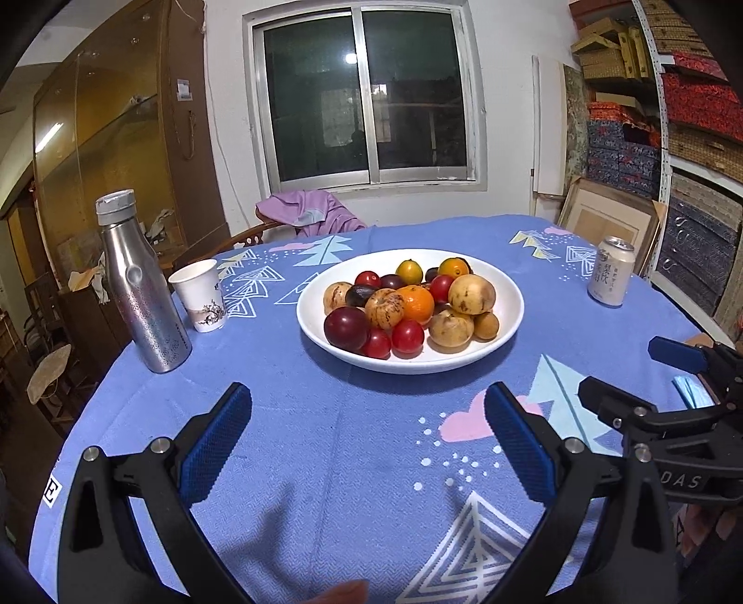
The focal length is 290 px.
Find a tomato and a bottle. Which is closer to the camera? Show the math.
Tomato: pixel (408, 336), depth ≈ 26.0 cm
Bottle: pixel (138, 286), depth ≈ 23.6 cm
Comparison: 23.6 < 26.0
Closer to the camera: bottle
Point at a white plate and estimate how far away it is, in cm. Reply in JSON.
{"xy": [509, 300], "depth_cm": 30.1}
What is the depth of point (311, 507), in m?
0.16
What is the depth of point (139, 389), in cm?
25.2
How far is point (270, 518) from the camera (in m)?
0.15
